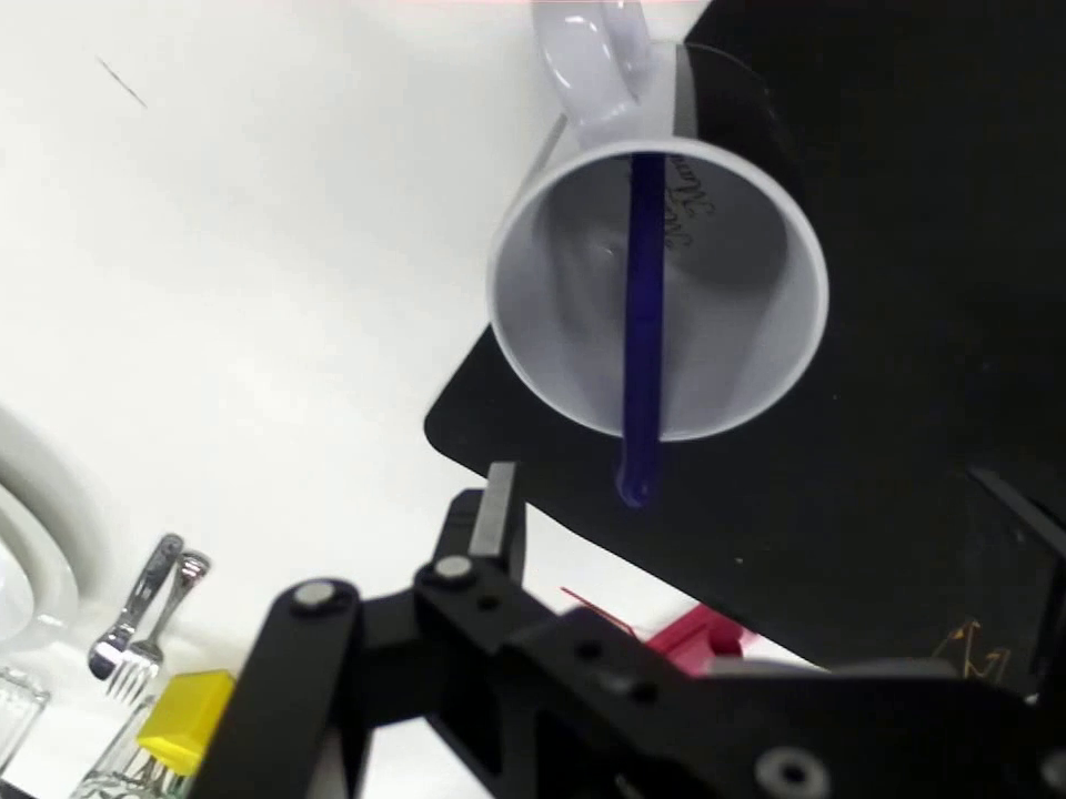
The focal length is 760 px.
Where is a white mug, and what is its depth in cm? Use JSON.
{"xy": [667, 98], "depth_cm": 19.2}
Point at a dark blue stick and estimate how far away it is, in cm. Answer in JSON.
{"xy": [639, 469], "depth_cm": 20.9}
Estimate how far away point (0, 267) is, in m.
0.345
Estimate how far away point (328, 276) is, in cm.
32.4
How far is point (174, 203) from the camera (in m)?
0.313
